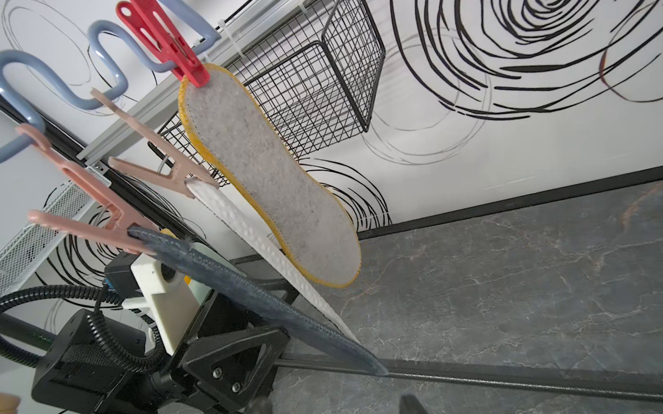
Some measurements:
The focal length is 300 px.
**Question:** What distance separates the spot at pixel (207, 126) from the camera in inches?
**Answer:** 7.6

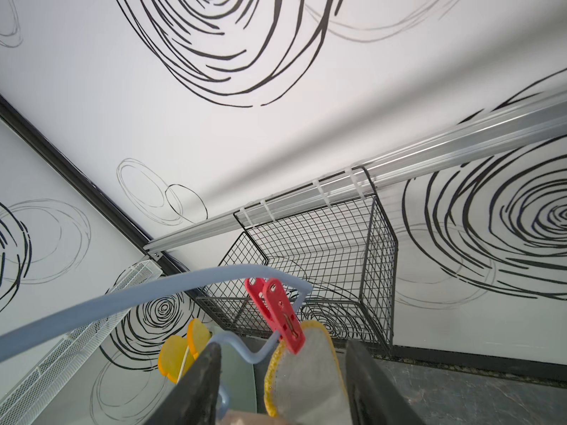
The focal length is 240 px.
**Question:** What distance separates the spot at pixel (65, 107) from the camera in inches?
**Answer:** 19.9

